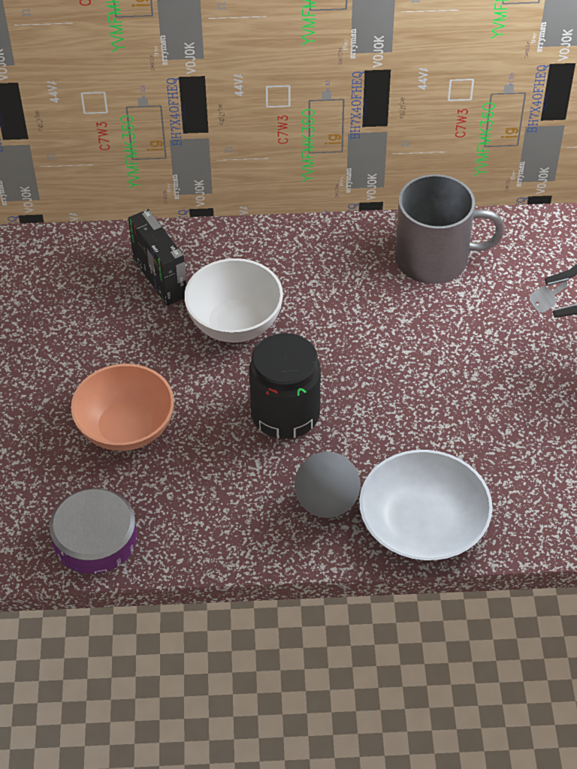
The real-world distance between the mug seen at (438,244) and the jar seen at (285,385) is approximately 0.28 meters.
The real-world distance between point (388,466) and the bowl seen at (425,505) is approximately 0.05 meters.
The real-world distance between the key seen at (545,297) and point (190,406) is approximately 0.40 meters.
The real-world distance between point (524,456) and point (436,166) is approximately 0.61 meters.
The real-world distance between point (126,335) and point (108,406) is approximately 0.10 meters.
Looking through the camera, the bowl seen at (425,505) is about 1.58 meters away.
